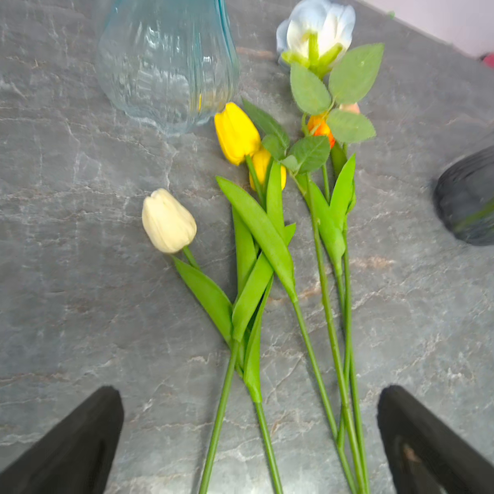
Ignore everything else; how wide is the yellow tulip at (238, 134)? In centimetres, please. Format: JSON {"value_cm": 3}
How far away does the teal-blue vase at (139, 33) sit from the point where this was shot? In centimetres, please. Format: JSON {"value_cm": 18}
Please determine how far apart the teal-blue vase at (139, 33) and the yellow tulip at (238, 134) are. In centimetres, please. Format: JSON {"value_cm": 9}
